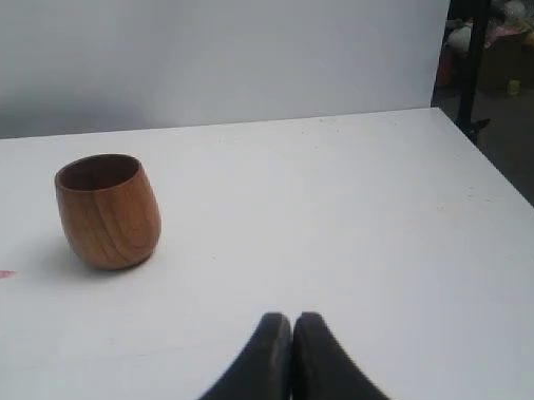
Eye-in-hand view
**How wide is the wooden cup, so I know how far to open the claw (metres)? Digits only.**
0.07

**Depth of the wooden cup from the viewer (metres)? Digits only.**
0.39

